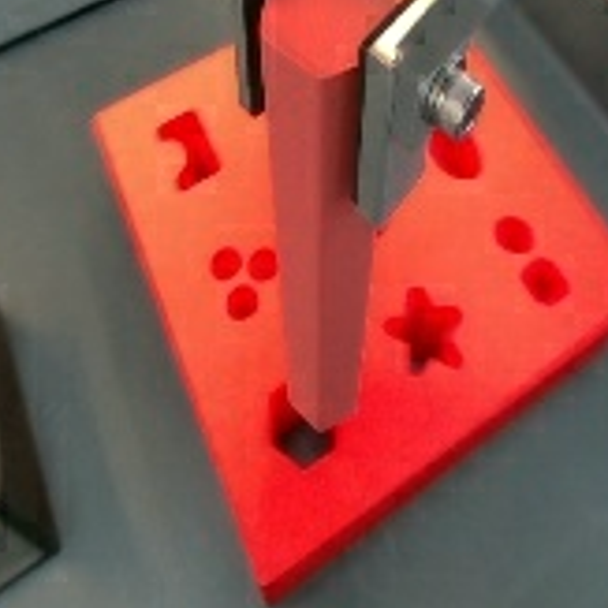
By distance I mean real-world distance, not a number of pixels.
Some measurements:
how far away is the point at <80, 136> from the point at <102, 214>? 2.2 inches
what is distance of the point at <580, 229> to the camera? 12.6 inches
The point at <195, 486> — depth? 12.5 inches
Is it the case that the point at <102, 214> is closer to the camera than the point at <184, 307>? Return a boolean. False
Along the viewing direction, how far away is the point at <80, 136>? 15.8 inches
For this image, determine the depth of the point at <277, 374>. 11.3 inches
